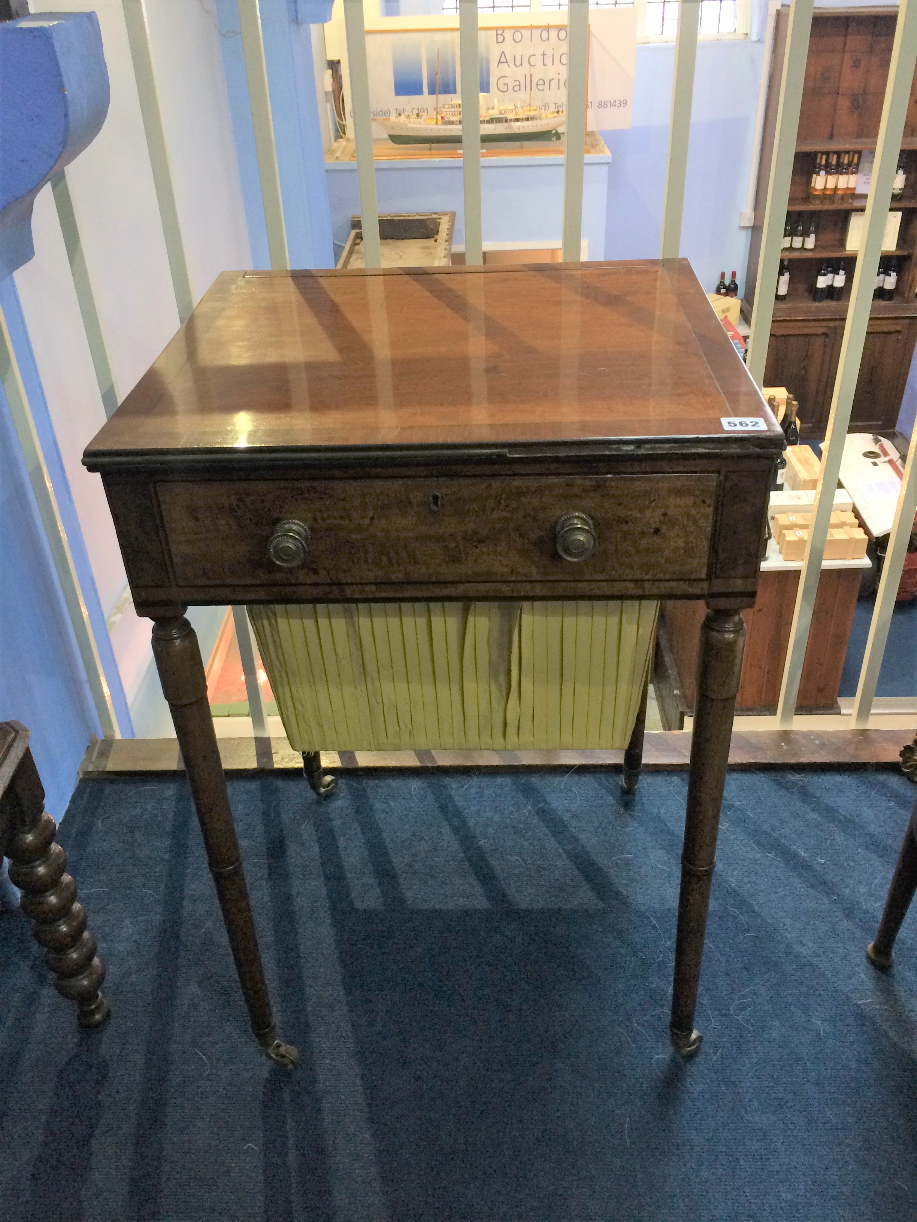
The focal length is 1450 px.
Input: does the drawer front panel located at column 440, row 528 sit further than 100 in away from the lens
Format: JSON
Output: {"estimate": false}
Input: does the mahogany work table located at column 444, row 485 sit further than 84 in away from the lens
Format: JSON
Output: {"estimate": false}
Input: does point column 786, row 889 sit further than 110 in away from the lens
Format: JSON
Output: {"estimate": false}
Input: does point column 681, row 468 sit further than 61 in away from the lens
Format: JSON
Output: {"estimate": false}
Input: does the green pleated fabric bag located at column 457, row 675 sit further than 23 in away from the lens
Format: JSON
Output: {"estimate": true}
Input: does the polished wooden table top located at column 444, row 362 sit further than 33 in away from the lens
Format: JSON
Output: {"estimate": true}
